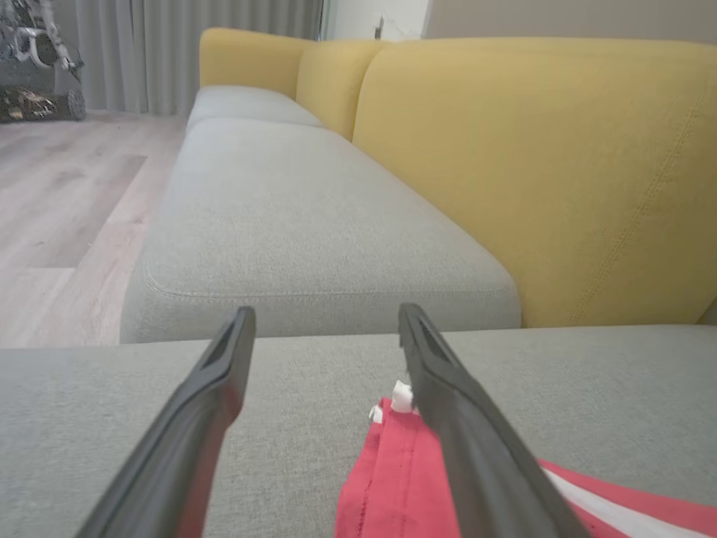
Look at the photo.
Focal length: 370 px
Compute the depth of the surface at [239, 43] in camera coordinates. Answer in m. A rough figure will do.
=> 2.27 meters
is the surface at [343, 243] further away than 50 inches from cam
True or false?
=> False
